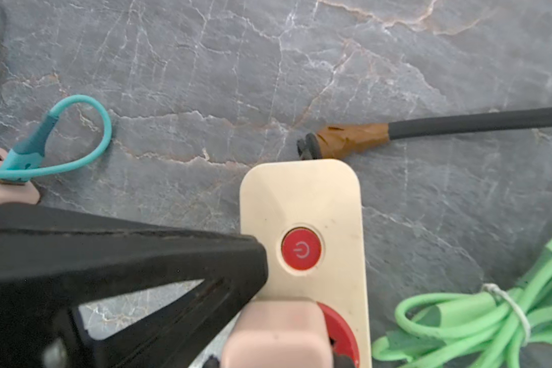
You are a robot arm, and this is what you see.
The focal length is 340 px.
depth reading for the beige power strip @ [298, 198] = 12.7 centimetres
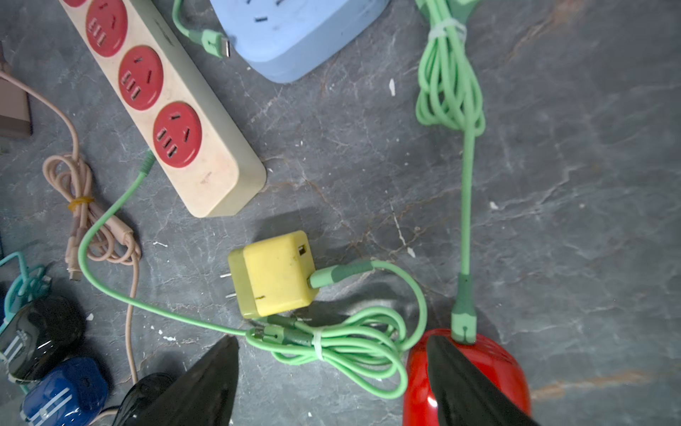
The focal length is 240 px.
depth reading for the yellow charger = 13.5 centimetres
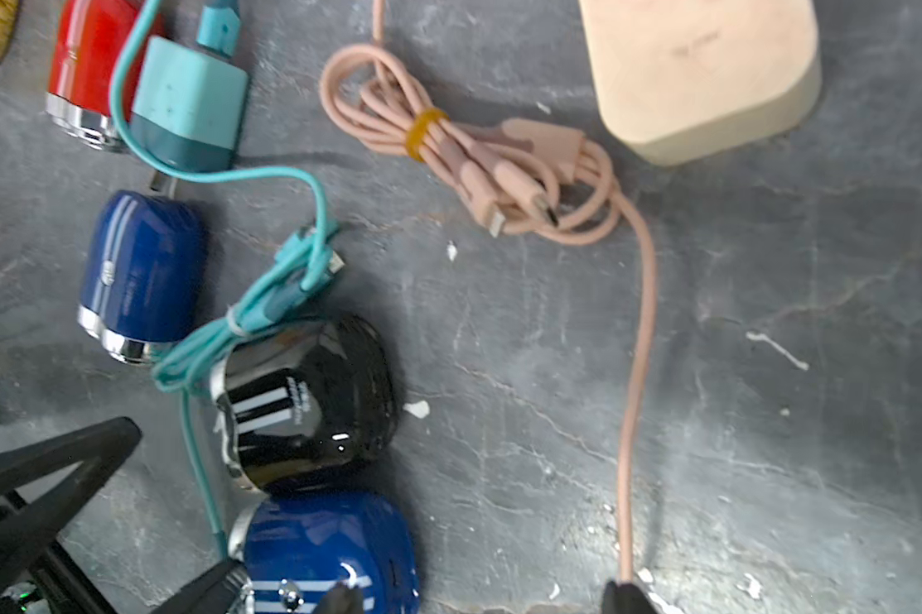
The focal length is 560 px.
depth reading for the blue shaver @ [147, 247] = 24.1 centimetres
